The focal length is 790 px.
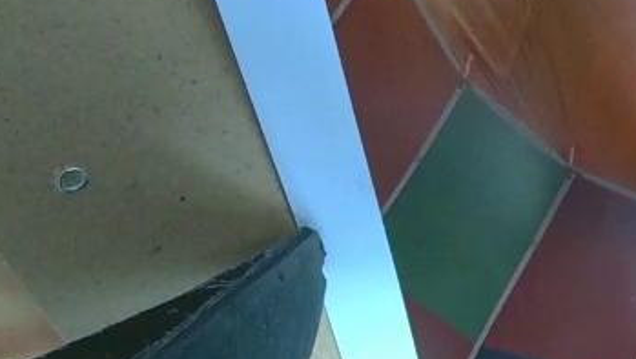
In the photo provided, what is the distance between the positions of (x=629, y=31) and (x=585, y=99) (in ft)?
0.05

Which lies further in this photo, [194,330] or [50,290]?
[50,290]

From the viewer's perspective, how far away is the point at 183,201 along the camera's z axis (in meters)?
0.14

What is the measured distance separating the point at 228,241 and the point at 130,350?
0.06 metres

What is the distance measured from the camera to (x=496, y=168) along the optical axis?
161 millimetres

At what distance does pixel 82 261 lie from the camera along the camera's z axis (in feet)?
0.47

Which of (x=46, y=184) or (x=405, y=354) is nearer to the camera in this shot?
(x=46, y=184)

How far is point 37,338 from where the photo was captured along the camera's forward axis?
145 millimetres

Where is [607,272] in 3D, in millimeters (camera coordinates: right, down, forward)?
(70, 23, 184)

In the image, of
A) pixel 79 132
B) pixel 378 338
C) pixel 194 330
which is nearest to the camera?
pixel 194 330

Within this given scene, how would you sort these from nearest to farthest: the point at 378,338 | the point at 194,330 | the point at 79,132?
1. the point at 194,330
2. the point at 79,132
3. the point at 378,338

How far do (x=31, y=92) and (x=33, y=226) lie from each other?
0.88 inches

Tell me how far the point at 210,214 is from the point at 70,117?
30mm

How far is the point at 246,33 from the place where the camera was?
13.2 centimetres

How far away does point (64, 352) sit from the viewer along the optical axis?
9.8cm

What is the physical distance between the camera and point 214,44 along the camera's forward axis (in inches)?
5.25

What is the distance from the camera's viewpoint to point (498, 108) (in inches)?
6.03

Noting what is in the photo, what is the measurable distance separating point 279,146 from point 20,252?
0.04 m

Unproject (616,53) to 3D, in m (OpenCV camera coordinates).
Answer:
(0.060, -0.026, 0.152)

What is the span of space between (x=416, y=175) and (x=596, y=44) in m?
0.04

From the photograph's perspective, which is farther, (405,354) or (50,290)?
(405,354)

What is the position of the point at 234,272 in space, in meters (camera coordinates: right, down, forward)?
(-0.012, 0.014, 0.125)

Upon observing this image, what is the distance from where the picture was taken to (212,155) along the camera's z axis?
0.14 meters
